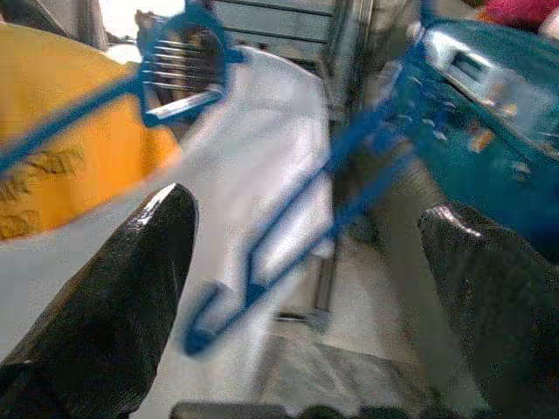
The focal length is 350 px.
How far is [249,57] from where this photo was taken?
27.7 cm

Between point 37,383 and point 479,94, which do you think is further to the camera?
point 479,94

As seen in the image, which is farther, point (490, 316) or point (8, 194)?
point (8, 194)

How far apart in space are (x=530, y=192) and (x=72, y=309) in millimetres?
607

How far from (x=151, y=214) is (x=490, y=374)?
0.270ft

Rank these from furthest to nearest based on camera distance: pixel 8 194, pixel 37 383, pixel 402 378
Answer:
pixel 402 378
pixel 8 194
pixel 37 383

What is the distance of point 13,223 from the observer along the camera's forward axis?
307 millimetres

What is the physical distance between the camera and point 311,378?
0.842m

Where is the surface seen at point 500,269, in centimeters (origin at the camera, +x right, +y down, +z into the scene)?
(4.3, 1.3, 7.0)

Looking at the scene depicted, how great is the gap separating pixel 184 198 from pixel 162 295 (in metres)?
0.028

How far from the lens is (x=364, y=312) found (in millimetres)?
998

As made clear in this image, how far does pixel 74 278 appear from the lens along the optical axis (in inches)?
2.59

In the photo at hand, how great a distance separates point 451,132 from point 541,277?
0.709m

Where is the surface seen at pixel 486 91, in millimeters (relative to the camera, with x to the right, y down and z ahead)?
(345, -195, 596)

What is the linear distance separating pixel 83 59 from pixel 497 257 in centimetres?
33.8

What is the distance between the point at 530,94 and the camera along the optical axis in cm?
50.2

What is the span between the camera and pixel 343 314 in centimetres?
98.7

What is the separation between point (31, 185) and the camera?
309 millimetres

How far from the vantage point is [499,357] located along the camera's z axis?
0.239ft

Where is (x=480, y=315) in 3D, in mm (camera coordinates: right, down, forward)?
(44, 24, 78)

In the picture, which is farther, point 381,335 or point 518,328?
point 381,335

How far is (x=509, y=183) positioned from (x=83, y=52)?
575 mm

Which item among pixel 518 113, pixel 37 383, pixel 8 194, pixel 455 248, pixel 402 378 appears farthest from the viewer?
pixel 402 378
